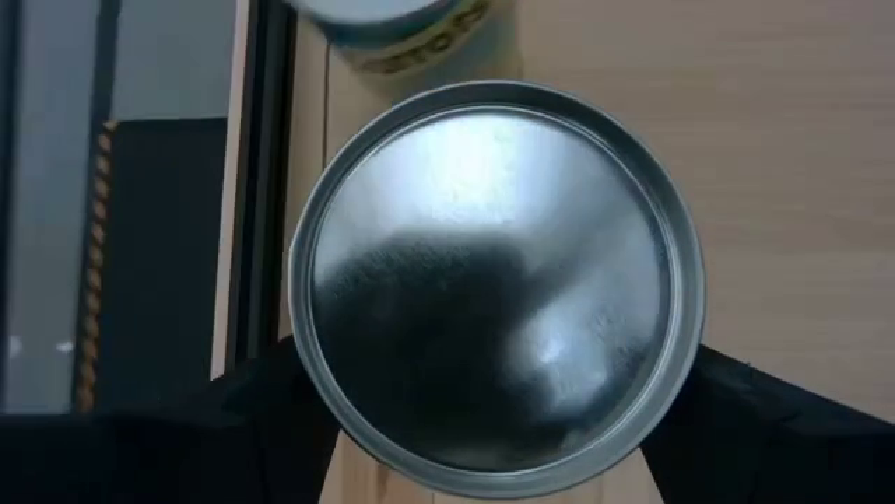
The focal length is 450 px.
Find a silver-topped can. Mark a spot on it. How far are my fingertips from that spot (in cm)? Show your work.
Where the fingertips would meet: at (493, 335), depth ≈ 11.0 cm
Silver-topped can: at (497, 282), depth ≈ 7.7 cm
Ahead = object depth − fingertip depth = 7.7 − 11.0 = -3.3 cm
Right of the fingertips ≈ -0.2 cm
Down from the fingertips ≈ -1.5 cm
Straight-line distance = √(ahead² + right² + down²) = √((-3.3)² + (-0.2)² + (-1.5)²) = 3.6 cm
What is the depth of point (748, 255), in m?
0.178
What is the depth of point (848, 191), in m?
0.174
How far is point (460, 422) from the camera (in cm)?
7.4
